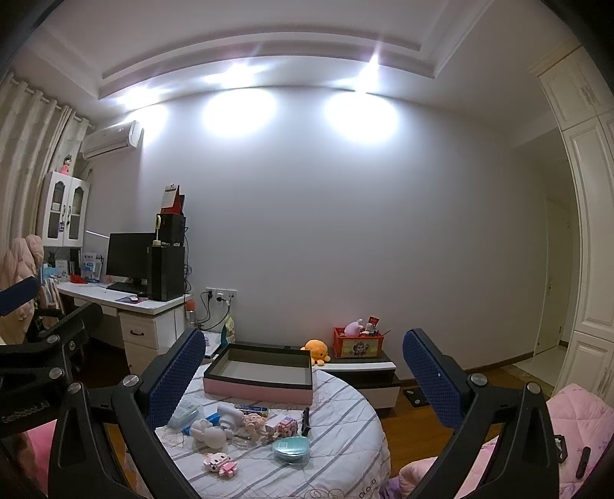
Estimate depth: the spot at (420, 191).
A. 1.06m
B. 1.72m
=> B. 1.72m
Is the spot at (434, 296) less than 0.8m out from the lens?
A. Yes
B. No
=> B. No
What's the depth to the spot at (200, 260)?
A. 7.70m
B. 1.71m
C. 3.63m
=> B. 1.71m
I'm trying to tell which is farther from the camera, the spot at (275, 434) or the spot at (310, 110).
A. the spot at (275, 434)
B. the spot at (310, 110)
=> B. the spot at (310, 110)
Depth of the spot at (269, 79) from the viewer?
A. 1.61m
B. 3.44m
C. 7.31m
=> A. 1.61m
